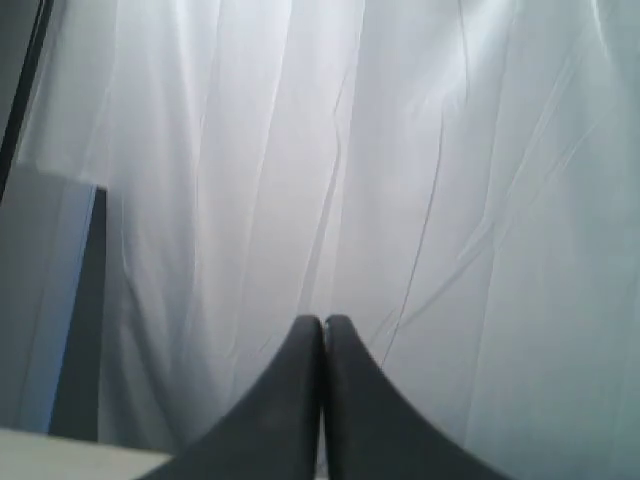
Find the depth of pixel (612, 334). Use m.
0.848 m
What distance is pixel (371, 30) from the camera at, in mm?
830 mm
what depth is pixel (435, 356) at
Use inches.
33.3 in
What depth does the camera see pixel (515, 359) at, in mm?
848 mm
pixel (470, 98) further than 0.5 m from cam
yep
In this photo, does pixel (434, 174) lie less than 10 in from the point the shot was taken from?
nope
